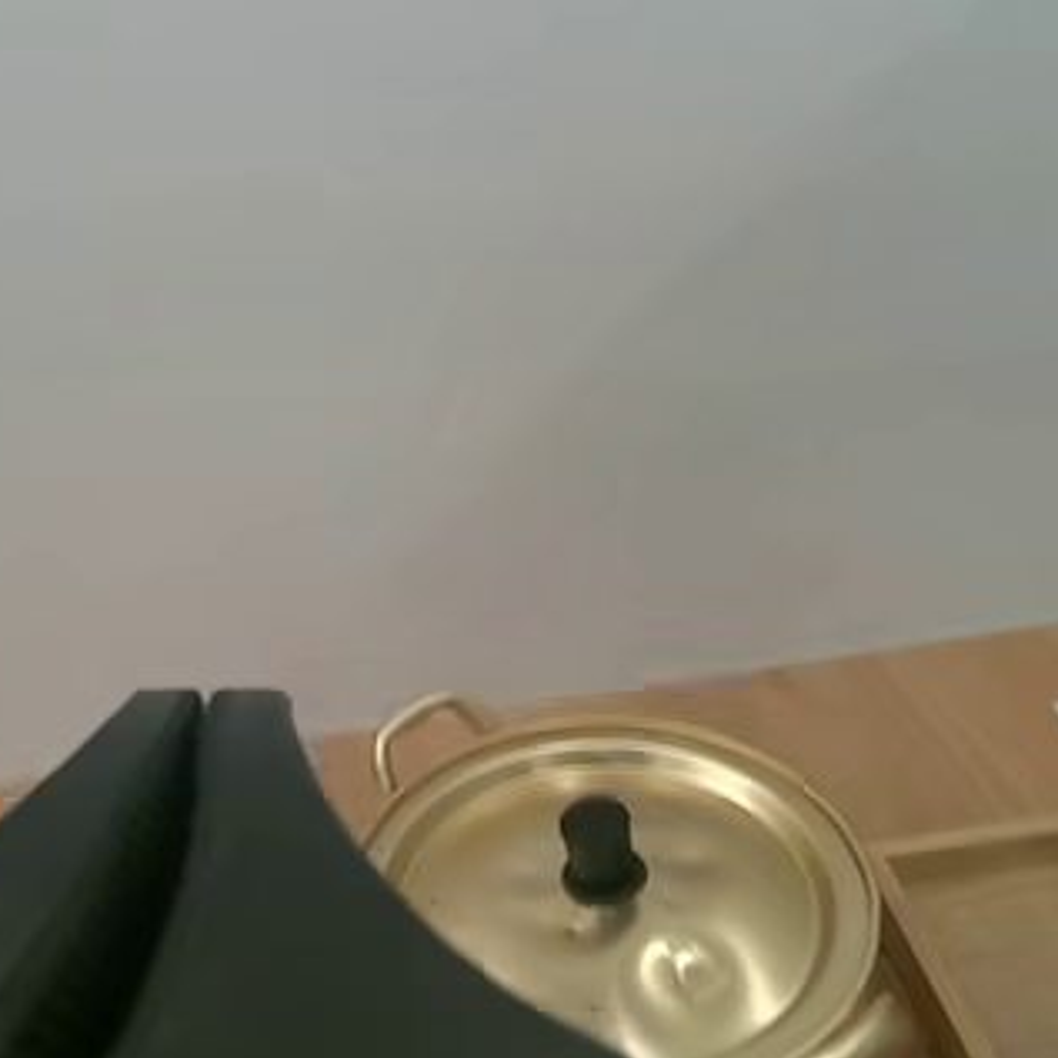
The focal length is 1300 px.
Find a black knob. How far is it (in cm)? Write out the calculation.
Pixel: (602, 872)
Edges: (604, 796), (604, 902)
Span in the image = 902 - 796 = 106 px
Real span ≈ 3.4 cm
Distance = focal length * real span / span in the image = 1300 * 3.4 / 106 = 41.7 cm
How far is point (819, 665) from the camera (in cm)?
62.7
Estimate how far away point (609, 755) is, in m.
0.48
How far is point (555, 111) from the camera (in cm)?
51.4
